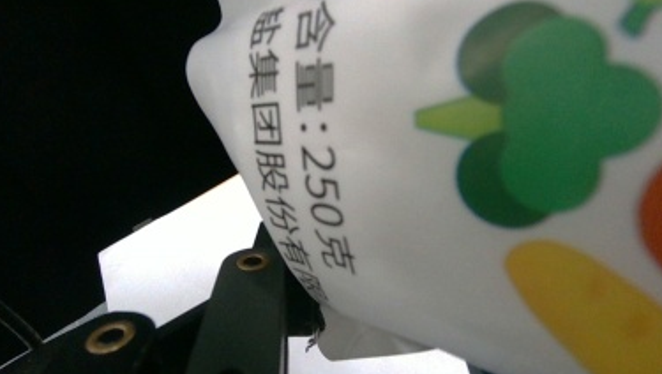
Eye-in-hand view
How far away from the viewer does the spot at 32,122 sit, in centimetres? 55.2 centimetres
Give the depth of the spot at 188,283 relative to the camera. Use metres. 0.281 metres
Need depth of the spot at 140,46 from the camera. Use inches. 22.6 inches
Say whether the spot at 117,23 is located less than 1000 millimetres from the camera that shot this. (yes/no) Yes
